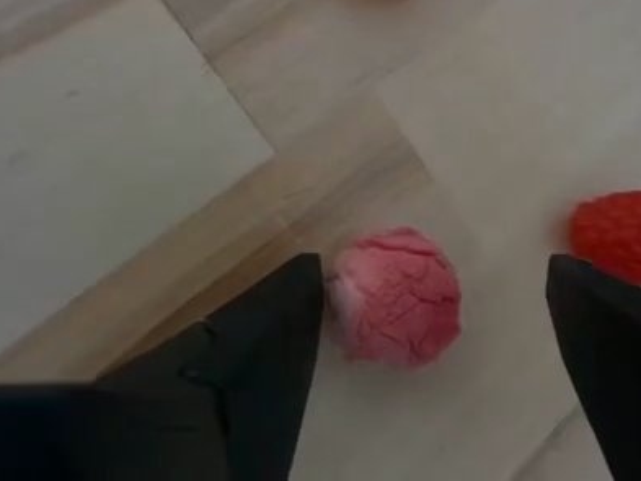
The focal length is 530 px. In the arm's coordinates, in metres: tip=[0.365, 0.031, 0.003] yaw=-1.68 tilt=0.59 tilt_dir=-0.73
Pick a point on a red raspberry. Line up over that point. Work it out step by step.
Red raspberry: at (635, 230)
Spot straight below the gripper: (435, 284)
Error right in the image ≈ 0.048 m
Error up in the image ≈ 0.011 m
Image right, in the arm's axes = (cos(yaw), sin(yaw)) = (cos(-1.68), sin(-1.68)) = (-0.109, -0.994)
Image up, in the arm's axes = (-sin(yaw), cos(yaw)) = (0.994, -0.109)
Move = error right × image right + error up × image up = 0.048 × (-0.109, -0.994) + 0.011 × (0.994, -0.109) = (0.006, -0.049) m
New position = tip + move = (0.365, 0.031) + (0.006, -0.049) = (0.371, -0.018) m
Distance to move = √(0.006² + (-0.049)²) = 0.049 m
Already lined up (within 0.02 m)? 0.049 ≥ 0.02, so no
